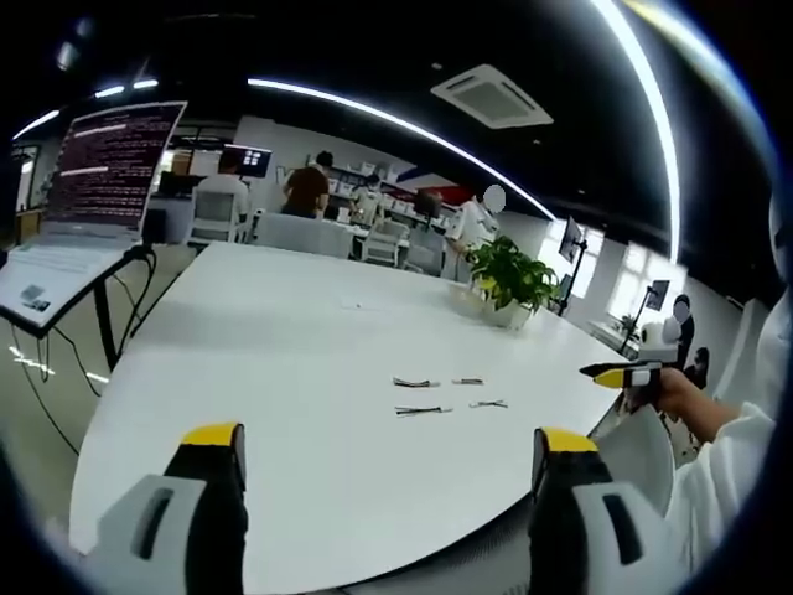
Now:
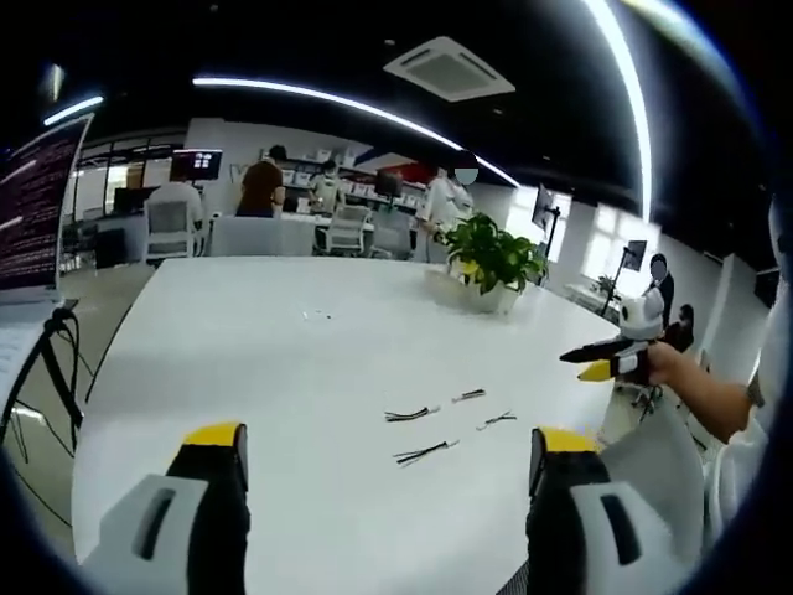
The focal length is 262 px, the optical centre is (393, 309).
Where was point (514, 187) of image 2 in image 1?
[550, 220]
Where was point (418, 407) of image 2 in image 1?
[421, 379]
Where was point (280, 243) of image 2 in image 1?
[320, 246]
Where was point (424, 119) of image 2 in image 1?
[465, 143]
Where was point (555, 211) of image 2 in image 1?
[582, 244]
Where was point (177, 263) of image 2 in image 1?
[225, 245]
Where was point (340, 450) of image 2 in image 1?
[352, 395]
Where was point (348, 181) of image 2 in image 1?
[389, 197]
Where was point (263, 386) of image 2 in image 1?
[297, 343]
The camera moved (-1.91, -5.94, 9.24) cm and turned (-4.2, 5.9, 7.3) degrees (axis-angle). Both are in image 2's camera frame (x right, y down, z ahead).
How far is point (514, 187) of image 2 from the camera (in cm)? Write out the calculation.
Match in image 1: (550, 220)
Lens distortion: too large to triangulate
Estimated depth ≈ 535.7 cm
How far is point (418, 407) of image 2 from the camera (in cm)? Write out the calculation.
Match in image 1: (421, 379)
Lens distortion: small
With the camera's turn undone = (421, 379) rotated by (4.2, -5.9, -7.3) degrees = (401, 356)
Shift in y = 356 − 407 = -51 px
Pixels from centre = 356 − 309 = 47 px
Depth = (focal length × move down − pixels from centre × move ahead) ÷ shift = (262 × (-5.94) − 47 × 9.24) ÷ (-51) = (-1556.28 − 434.28) ÷ (-51) = -1990.56 ÷ (-51) = 39.0 cm
